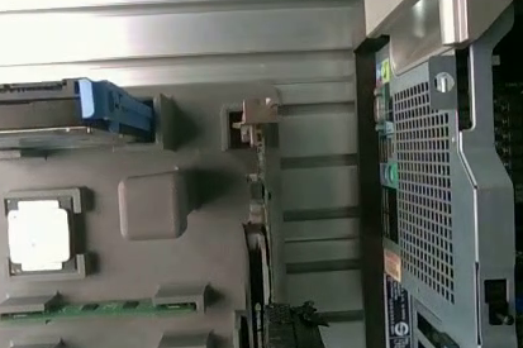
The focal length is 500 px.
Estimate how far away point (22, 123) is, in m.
0.21
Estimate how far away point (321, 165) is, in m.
0.37
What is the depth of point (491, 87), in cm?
22.1
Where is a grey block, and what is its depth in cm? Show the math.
Pixel: (152, 200)
Edges: (151, 174), (156, 238)
Apparent size = sqrt((156 - 151)^2 + (238 - 174)^2) = 64 px
Actual size ≈ 3.0 cm
Distance = focal length * actual size / apparent size = 500 * 3.0 / 64 = 23.4 cm
